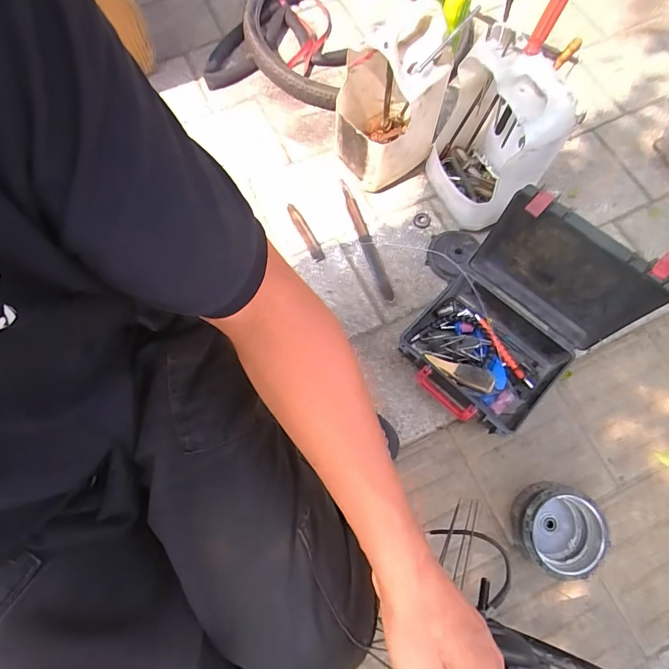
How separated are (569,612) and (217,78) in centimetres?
144.2

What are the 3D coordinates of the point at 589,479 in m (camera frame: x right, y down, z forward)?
(0.504, 0.286, 0.768)

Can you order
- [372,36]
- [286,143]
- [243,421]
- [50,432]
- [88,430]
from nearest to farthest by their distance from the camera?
[50,432] → [88,430] → [243,421] → [286,143] → [372,36]

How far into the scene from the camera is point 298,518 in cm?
34.0

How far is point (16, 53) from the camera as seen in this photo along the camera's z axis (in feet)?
0.435

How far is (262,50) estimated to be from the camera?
104.9 cm

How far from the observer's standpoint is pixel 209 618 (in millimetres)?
322

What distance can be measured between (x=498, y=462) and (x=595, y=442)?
19.8 cm

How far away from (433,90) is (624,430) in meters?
0.790

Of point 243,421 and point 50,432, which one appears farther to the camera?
point 243,421

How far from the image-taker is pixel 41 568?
0.327 m

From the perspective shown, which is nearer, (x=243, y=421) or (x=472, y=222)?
(x=243, y=421)

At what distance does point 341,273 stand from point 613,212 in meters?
0.674

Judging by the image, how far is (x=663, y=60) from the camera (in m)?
1.058

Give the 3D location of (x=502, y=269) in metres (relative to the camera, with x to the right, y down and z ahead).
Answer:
(0.340, -0.132, 0.786)

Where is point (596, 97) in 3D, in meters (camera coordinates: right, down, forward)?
(0.764, -0.689, 1.130)

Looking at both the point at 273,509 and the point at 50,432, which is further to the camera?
the point at 273,509

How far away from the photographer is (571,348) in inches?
29.10

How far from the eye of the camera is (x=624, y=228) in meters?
0.931

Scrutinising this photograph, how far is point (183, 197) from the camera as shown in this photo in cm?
21.7

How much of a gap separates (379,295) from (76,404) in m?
0.696

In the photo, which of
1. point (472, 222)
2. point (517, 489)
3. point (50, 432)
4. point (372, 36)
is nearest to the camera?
point (50, 432)

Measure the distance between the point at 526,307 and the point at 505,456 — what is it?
308 mm
